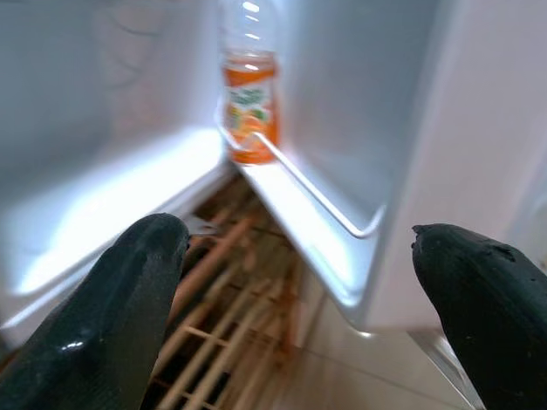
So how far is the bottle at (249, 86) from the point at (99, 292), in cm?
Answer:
29.2 cm
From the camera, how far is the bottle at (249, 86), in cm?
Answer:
32.6 cm
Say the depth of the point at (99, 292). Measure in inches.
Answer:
2.5 in
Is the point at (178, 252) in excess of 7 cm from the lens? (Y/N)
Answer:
Y
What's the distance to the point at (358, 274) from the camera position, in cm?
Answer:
23.1 cm
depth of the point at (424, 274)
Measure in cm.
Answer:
9.6 cm
